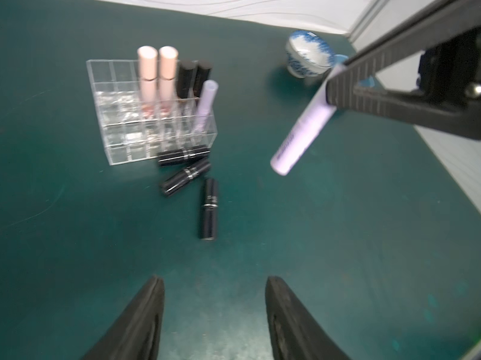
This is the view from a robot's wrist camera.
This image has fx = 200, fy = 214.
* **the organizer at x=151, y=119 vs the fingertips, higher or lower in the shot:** higher
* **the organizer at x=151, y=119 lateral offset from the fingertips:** 0.09 m left
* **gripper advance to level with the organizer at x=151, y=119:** 0.22 m
